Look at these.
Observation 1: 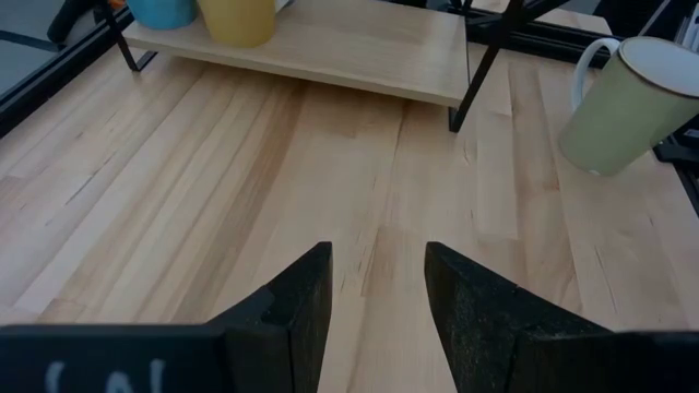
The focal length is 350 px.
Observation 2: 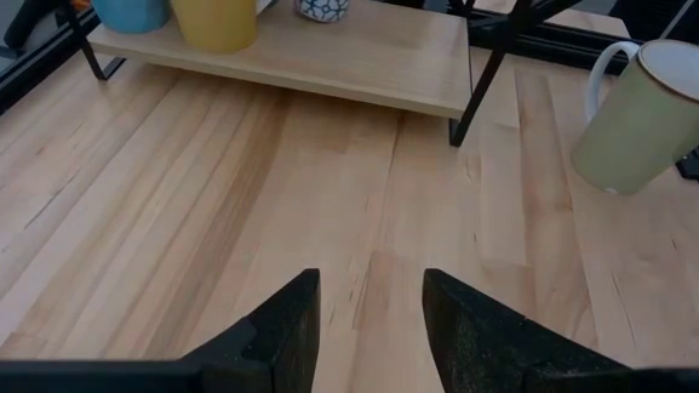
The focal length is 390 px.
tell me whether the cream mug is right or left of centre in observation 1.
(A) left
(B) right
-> (B)
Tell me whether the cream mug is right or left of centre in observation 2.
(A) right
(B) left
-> (A)
